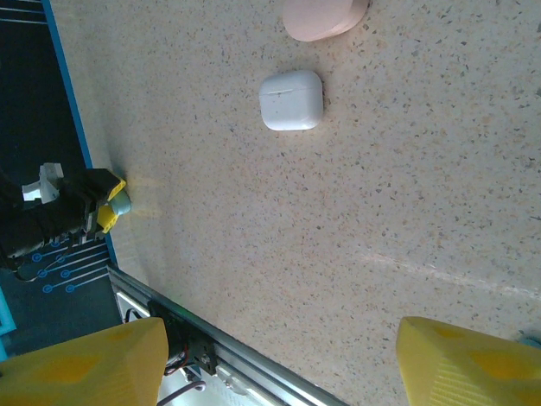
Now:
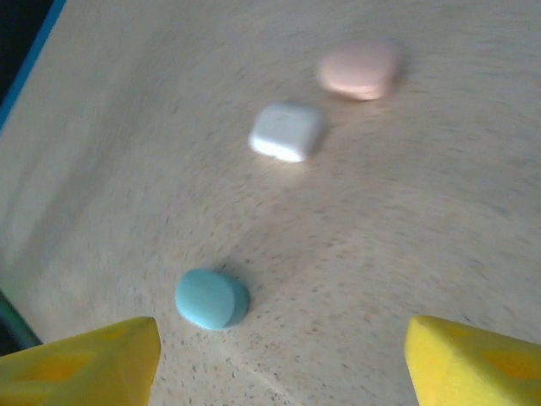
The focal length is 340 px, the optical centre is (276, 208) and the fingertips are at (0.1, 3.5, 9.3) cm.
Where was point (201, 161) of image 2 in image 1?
[240, 156]
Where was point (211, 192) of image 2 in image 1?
[261, 179]
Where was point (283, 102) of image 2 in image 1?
[273, 73]
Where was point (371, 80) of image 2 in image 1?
[340, 15]
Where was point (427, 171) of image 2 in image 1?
[441, 81]
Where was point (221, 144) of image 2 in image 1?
[246, 133]
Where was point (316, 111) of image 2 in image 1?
[306, 72]
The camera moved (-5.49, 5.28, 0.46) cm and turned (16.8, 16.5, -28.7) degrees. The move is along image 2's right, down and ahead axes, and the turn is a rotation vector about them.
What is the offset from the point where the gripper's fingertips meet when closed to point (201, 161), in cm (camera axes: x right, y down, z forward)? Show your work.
Match in image 1: (240, 156)
Lens distortion: small
With the camera's turn undone = (240, 156) rotated by (-16.8, -16.5, 28.7) degrees = (146, 216)
Disparity in x = 146 - 201 = -55 px
Pixels from centre = 146 - 276 = -130 px
Depth = (focal length * move right - pixels from centre * move ahead) / disparity = (340 * (-5.49) - (-130) * 0.46) / (-55) = (-1866.6 - (-59.8)) / (-55) = -1806.8 / (-55) = 32.9 cm
Right of the camera = (x - centre x) * depth / focal length = (201 - 276) * 32.9 / 340 = -7.3 cm
Down from the camera = (y - centre y) * depth / focal length = (161 - 208) * 32.9 / 340 = -4.5 cm
Offset = (right, down, depth) - fingertips = (-7.3, -4.5, 32.9) - (0.1, 3.5, 9.3) = (-7.4, -8.0, 23.6) cm
Between the fingers? no
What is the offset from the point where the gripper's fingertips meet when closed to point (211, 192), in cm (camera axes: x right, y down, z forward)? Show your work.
Match in image 1: (261, 179)
Lens distortion: small
With the camera's turn undone = (261, 179) rotated by (-16.8, -16.5, 28.7) degrees = (153, 248)
Disparity in x = 153 - 211 = -58 px
Pixels from centre = 153 - 276 = -123 px
Depth = (focal length * move right - pixels from centre * move ahead) / disparity = (340 * (-5.49) - (-123) * 0.46) / (-58) = (-1866.6 - (-56.58)) / (-58) = -1810.02 / (-58) = 31.2 cm
Right of the camera = (x - centre x) * depth / focal length = (211 - 276) * 31.2 / 340 = -6.0 cm
Down from the camera = (y - centre y) * depth / focal length = (192 - 208) * 31.2 / 340 = -1.5 cm
Offset = (right, down, depth) - fingertips = (-6.0, -1.5, 31.2) - (0.1, 3.5, 9.3) = (-6.1, -5.0, 21.9) cm
Between the fingers? no
